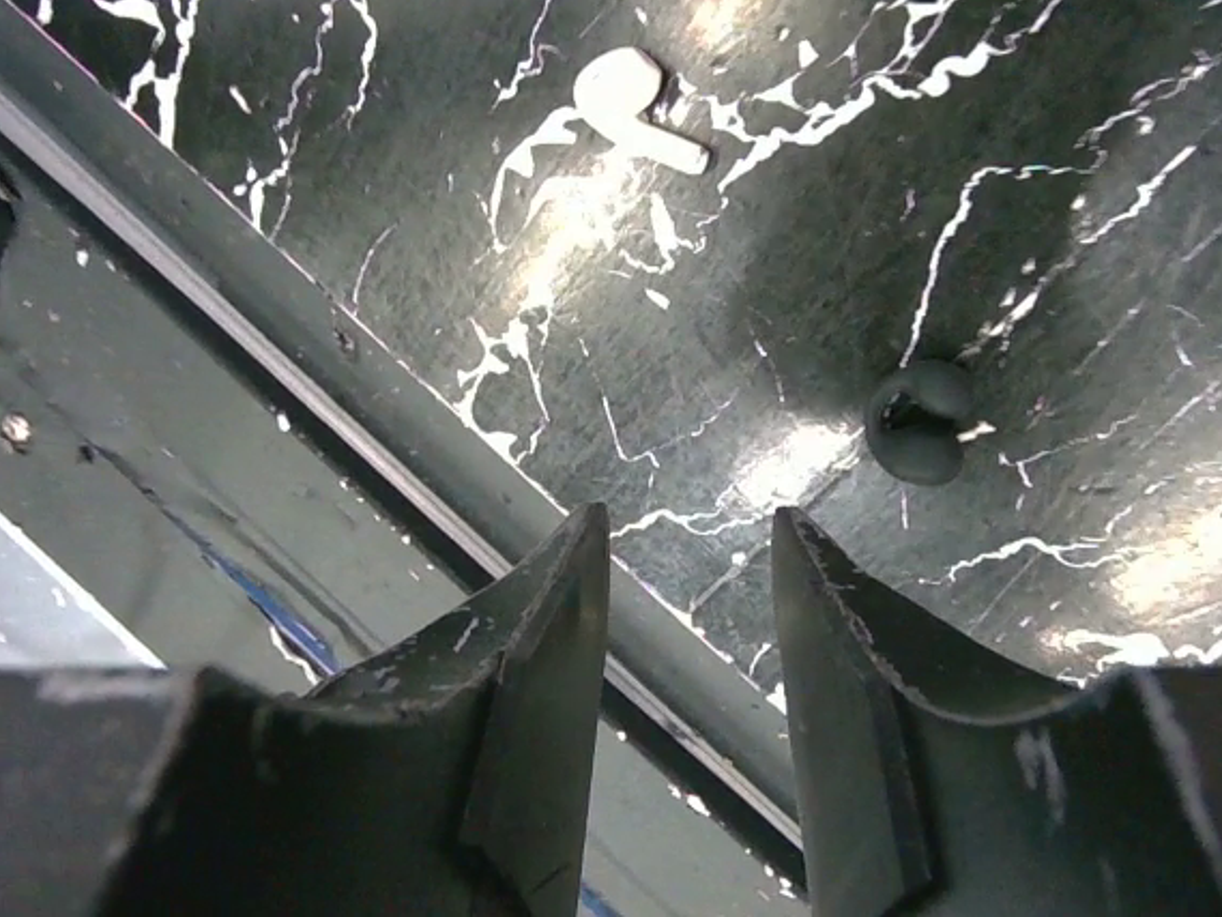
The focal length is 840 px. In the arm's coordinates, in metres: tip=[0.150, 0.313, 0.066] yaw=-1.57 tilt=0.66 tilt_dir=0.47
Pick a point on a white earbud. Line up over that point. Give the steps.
White earbud: at (615, 89)
Going straight down, the gripper lands at: (763, 428)
Error right in the picture ≈ -0.029 m
Error up in the picture ≈ 0.076 m
Picture right, in the arm's axes = (cos(yaw), sin(yaw)) = (cos(-1.57), sin(-1.57)) = (0.001, -1.000)
Picture up, in the arm's axes = (-sin(yaw), cos(yaw)) = (1.000, 0.001)
Move = error right × picture right + error up × picture up = -0.029 × (0.001, -1.000) + 0.076 × (1.000, 0.001) = (0.076, 0.029) m
Goal = tip + move = (0.150, 0.313) + (0.076, 0.029) = (0.226, 0.342) m
Length of the move = √(0.076² + 0.029²) = 0.081 m
Lined up already (within 0.02 m)? 0.081 ≥ 0.02, so no
